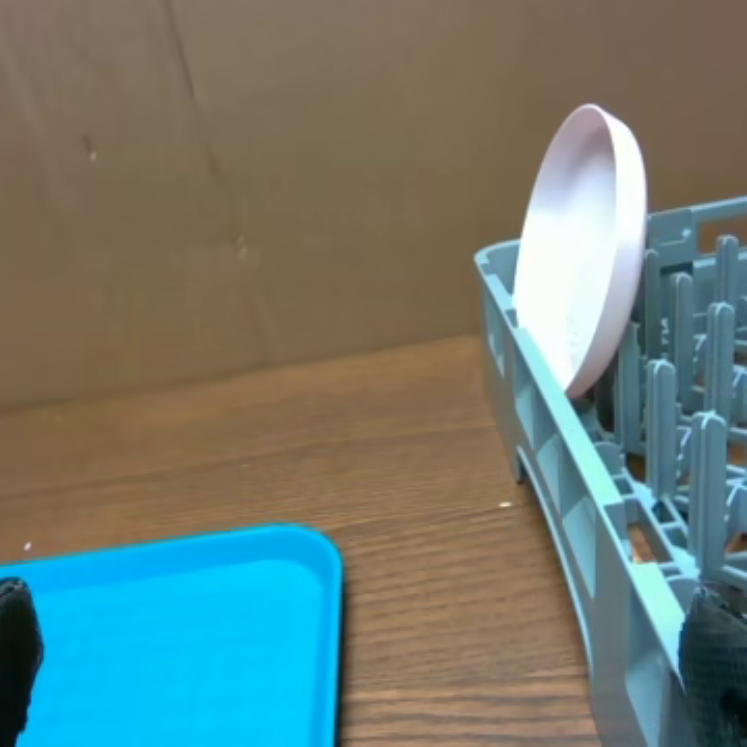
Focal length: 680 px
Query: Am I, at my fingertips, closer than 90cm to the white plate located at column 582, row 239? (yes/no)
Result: Yes.
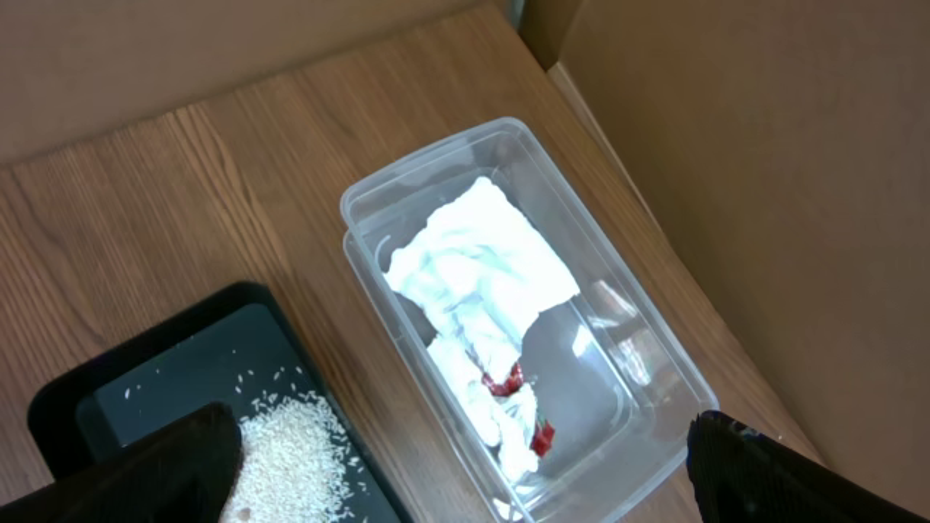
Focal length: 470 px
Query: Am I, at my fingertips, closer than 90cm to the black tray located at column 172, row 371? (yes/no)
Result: Yes.
